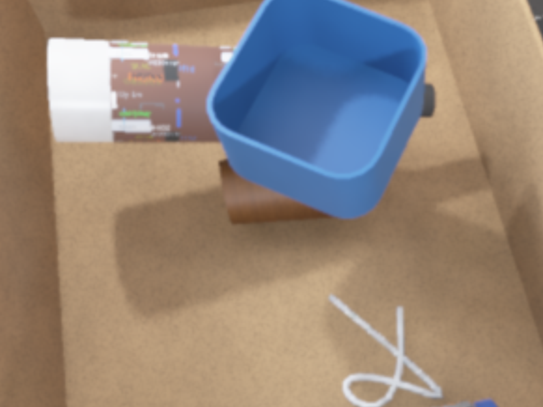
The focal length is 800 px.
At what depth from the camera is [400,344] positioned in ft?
2.164

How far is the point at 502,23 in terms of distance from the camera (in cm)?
60.6

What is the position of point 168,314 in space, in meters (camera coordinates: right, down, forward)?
(-0.084, 0.095, 0.703)

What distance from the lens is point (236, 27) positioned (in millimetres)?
855

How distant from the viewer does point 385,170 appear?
559 millimetres

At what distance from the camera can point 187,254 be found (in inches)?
28.74

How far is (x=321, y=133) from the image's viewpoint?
60.9cm

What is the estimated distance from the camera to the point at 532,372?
0.638 metres

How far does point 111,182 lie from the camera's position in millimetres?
776

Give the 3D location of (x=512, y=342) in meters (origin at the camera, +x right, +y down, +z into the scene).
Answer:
(0.204, 0.119, 0.653)

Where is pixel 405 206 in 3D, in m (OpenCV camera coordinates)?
(0.124, 0.002, 0.730)

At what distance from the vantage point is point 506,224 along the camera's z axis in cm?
69.6
